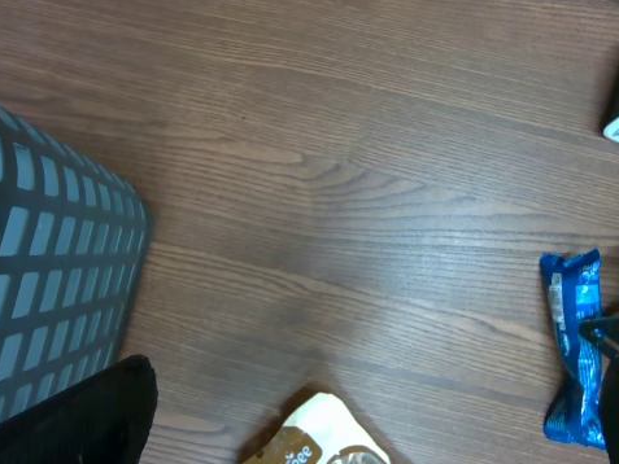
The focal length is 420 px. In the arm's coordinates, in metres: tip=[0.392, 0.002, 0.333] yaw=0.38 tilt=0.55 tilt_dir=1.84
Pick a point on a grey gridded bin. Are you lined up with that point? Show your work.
Grey gridded bin: pixel (51, 217)
Going straight down, the gripper lands at: (346, 293)
Error right in the picture ≈ -0.176 m
Error up in the picture ≈ 0.053 m
Picture right, in the arm's axes = (cos(yaw), sin(yaw)) = (cos(0.38), sin(0.38)) = (0.929, 0.371)
Picture up, in the arm's axes = (-sin(yaw), cos(yaw)) = (-0.371, 0.929)
Move = error right * picture right + error up * picture up = -0.176 * (0.929, 0.371) + 0.053 * (-0.371, 0.929) = (-0.183, -0.016) m
Target = tip + move = (0.392, 0.002) + (-0.183, -0.016) = (0.209, -0.014) m
Length of the move = sqrt((-0.183)^2 + (-0.016)^2) = 0.184 m
Lined up (within 0.02 m)? 0.184 >= 0.02, so no
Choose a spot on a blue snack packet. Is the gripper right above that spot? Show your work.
Blue snack packet: pixel (570, 275)
Going straight down, the gripper lands at: (346, 293)
Error right in the picture ≈ 0.221 m
Error up in the picture ≈ 0.022 m
Picture right, in the arm's axes = (cos(yaw), sin(yaw)) = (cos(0.38), sin(0.38)) = (0.929, 0.371)
Picture up, in the arm's axes = (-sin(yaw), cos(yaw)) = (-0.371, 0.929)
Move = error right * picture right + error up * picture up = 0.221 * (0.929, 0.371) + 0.022 * (-0.371, 0.929) = (0.197, 0.102) m
Target = tip + move = (0.392, 0.002) + (0.197, 0.102) = (0.589, 0.104) m
Length of the move = sqrt(0.197^2 + 0.102^2) = 0.222 m
Lined up (within 0.02 m)? 0.222 >= 0.02, so no
